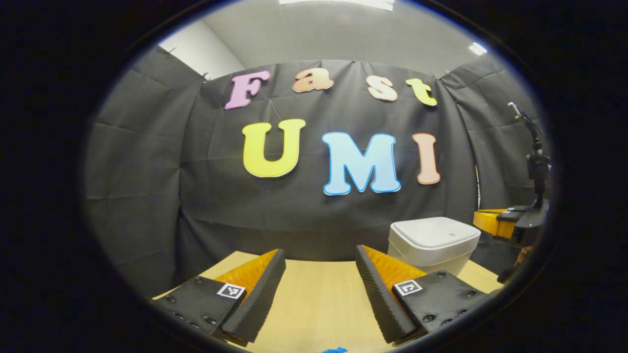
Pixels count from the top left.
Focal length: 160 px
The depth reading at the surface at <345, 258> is 26 in.
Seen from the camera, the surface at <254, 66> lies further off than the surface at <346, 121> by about 4 in.
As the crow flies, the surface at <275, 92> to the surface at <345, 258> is 40 in.
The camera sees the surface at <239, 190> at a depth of 27 in.
